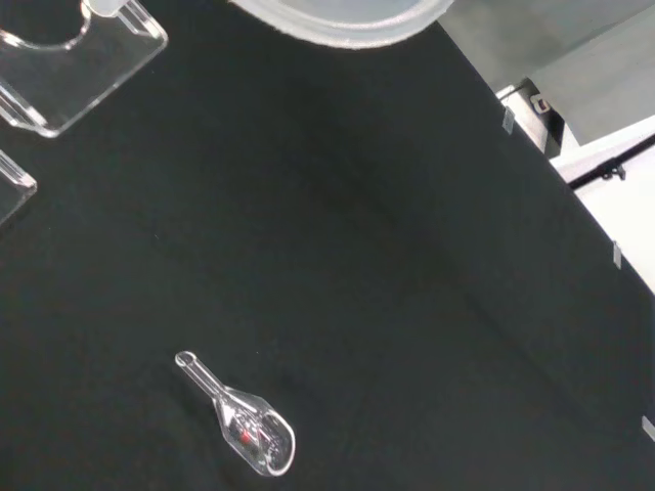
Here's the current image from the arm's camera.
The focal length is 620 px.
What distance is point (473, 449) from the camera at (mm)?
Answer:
591 mm
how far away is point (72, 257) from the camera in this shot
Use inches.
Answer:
15.5 in
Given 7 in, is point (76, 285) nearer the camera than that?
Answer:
Nope
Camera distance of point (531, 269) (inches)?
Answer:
30.7 in
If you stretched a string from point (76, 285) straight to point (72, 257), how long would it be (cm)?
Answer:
1.9 cm
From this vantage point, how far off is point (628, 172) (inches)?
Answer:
46.2 in
